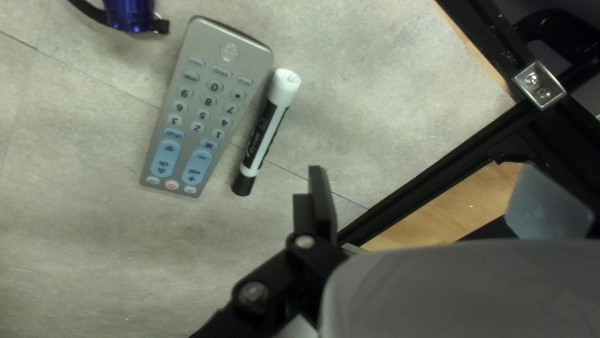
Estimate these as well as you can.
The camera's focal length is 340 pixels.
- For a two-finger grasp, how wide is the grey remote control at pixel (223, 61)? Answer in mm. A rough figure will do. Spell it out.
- Forty-seven millimetres.
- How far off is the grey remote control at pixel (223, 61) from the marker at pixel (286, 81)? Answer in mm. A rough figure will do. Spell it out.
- Forty-three millimetres.
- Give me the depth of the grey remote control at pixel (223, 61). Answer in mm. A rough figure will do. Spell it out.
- One hundred eighty-nine millimetres.
